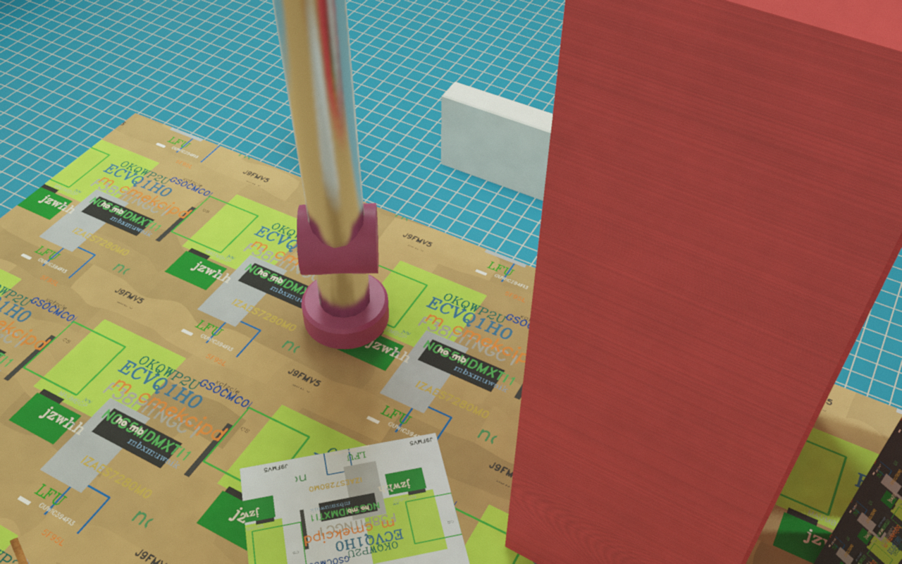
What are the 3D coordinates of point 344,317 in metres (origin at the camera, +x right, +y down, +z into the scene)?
(-0.122, 0.041, 1.115)

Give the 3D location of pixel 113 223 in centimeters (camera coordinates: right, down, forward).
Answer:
(-44.3, -7.6, 126.9)

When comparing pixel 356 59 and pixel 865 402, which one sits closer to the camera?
pixel 865 402

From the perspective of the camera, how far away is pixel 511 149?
8.668 ft

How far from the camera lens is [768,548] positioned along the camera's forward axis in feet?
3.149

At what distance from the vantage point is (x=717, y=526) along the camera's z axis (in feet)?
2.464

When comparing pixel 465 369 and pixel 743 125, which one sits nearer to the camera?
pixel 743 125

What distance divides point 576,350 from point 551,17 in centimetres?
285.6

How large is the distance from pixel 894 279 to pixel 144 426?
2102 mm

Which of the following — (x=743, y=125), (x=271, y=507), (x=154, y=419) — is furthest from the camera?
(x=154, y=419)

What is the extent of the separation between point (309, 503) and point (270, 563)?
2.92 inches

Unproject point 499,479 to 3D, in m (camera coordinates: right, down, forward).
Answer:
(0.051, 0.207, 1.010)

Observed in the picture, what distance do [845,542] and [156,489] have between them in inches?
26.64

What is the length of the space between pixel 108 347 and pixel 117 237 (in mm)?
188

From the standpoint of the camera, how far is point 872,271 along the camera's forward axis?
0.528 m

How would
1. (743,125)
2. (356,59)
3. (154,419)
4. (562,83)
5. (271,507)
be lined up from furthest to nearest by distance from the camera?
(356,59) → (154,419) → (271,507) → (562,83) → (743,125)

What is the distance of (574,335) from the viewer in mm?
695

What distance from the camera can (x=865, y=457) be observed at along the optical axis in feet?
3.397

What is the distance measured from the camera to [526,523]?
2.972 feet

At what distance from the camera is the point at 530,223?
2.651m

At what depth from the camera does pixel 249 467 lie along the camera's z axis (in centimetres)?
101.5

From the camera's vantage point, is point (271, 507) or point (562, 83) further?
point (271, 507)

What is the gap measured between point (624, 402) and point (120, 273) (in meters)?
0.738
